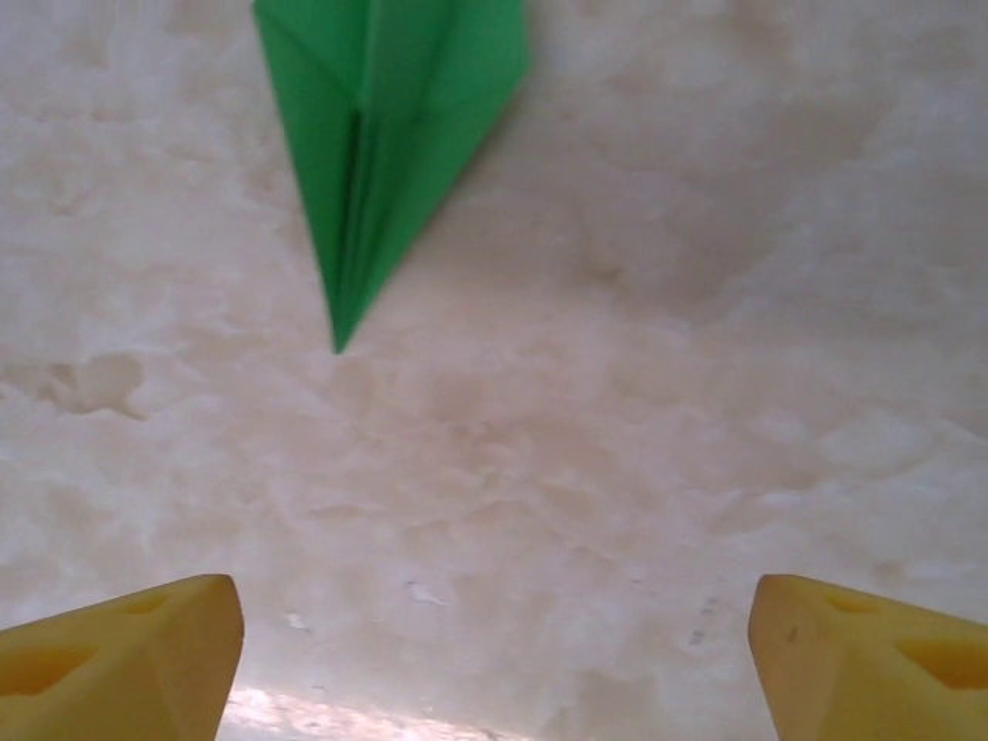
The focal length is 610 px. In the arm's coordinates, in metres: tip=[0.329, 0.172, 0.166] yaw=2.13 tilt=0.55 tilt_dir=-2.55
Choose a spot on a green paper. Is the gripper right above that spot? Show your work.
Green paper: at (392, 88)
Spot straight below the gripper: (501, 501)
Error right in the picture ≈ -0.044 m
Error up in the picture ≈ 0.164 m
Picture right, in the arm's axes = (cos(yaw), sin(yaw)) = (cos(2.13), sin(2.13)) = (-0.531, 0.848)
Picture up, in the arm's axes = (-sin(yaw), cos(yaw)) = (-0.848, -0.531)
Move = error right × picture right + error up × picture up = -0.044 × (-0.531, 0.848) + 0.164 × (-0.848, -0.531) = (-0.116, -0.124) m
New position = tip + move = (0.329, 0.172) + (-0.116, -0.124) = (0.213, 0.048) m
Length of the move = √((-0.116)² + (-0.124)²) = 0.170 m
Lined up (within 0.02 m)? 0.170 ≥ 0.02, so no
